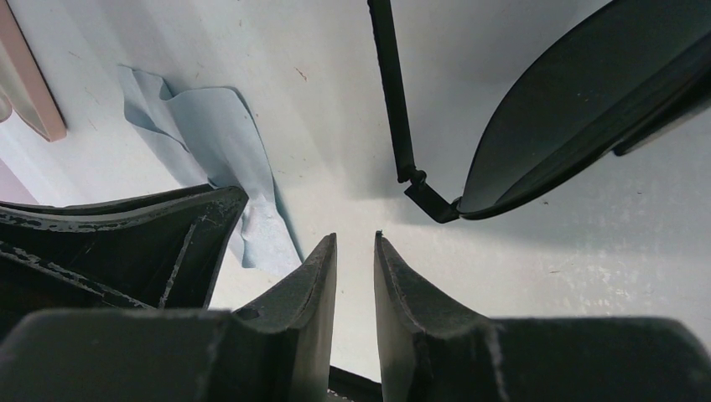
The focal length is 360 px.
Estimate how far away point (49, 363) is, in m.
0.031
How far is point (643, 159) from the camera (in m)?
0.093
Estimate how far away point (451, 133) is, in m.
0.120
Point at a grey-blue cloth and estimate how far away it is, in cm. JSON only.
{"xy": [196, 127], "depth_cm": 20.5}
